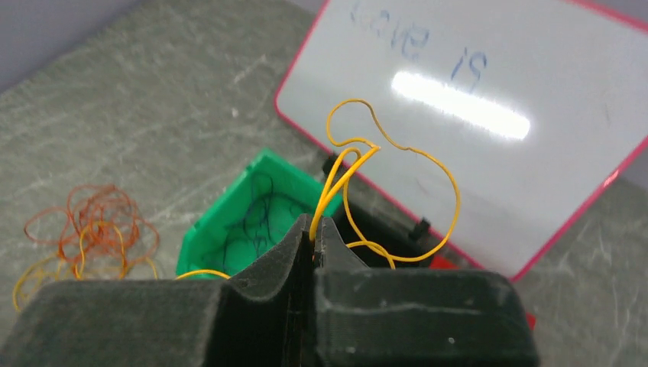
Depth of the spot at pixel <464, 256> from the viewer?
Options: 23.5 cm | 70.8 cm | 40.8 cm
40.8 cm
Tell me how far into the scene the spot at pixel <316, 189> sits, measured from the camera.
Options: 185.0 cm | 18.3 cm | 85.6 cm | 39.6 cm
39.6 cm
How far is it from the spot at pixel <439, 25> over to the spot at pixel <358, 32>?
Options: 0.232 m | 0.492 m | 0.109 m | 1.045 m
0.109 m
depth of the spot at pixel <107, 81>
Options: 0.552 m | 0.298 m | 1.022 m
0.552 m
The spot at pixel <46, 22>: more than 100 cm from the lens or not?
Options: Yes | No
No
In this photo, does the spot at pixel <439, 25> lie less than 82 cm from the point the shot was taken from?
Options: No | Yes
Yes
